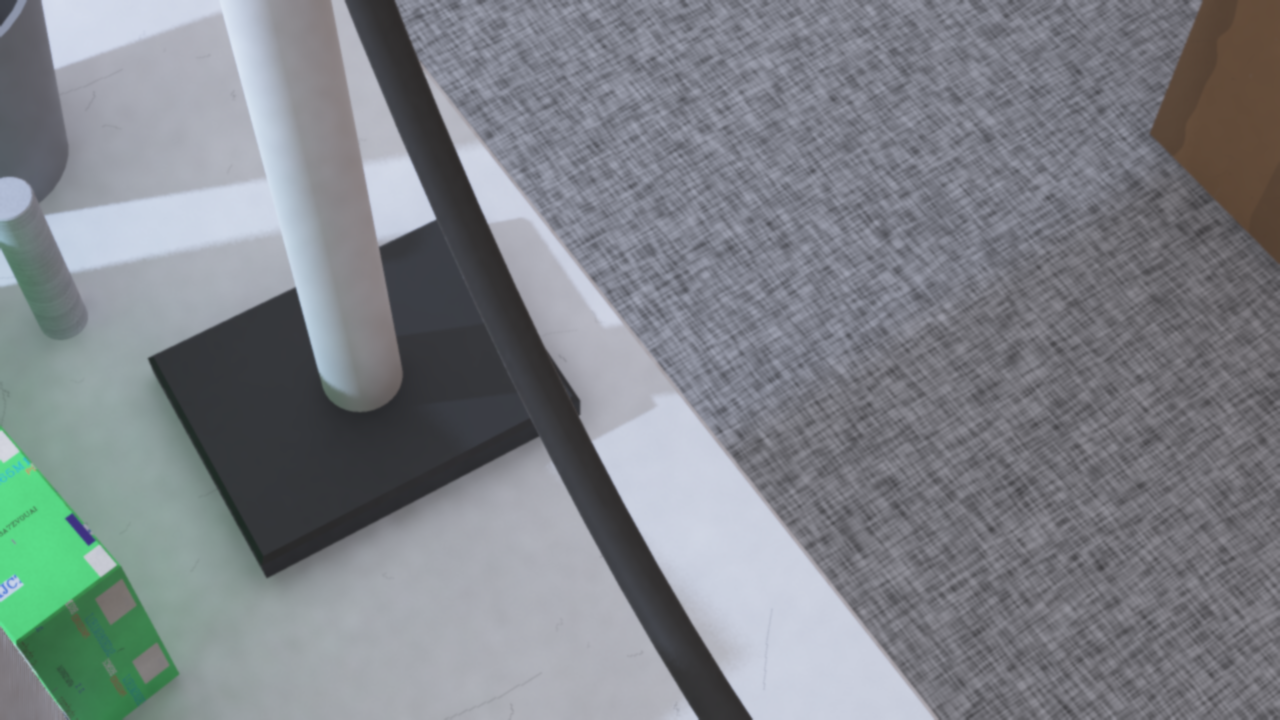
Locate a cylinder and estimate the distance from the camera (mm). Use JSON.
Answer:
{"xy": [38, 262], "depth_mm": 677}

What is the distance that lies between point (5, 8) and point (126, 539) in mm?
207

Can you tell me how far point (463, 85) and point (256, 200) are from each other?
3.274ft

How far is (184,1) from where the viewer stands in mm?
800

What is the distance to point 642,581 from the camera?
1.464ft

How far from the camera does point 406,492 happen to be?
0.680 m

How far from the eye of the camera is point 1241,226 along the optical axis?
5.480 ft

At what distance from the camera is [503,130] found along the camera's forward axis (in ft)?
5.613

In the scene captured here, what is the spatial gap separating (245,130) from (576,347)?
0.163 m

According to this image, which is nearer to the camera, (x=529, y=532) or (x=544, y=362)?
(x=544, y=362)

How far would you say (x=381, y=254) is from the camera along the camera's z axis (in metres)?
0.724

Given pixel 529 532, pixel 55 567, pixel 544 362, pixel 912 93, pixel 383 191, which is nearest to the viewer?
pixel 544 362

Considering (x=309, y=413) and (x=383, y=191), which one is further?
(x=383, y=191)

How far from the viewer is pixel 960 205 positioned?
1.678 metres

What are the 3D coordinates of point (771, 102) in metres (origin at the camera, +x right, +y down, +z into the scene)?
(0.116, -0.226, 1.729)

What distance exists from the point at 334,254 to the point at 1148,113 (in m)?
1.261

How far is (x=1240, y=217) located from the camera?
166.1cm

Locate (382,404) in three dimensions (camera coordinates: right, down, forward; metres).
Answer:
(-0.091, 0.016, 0.692)
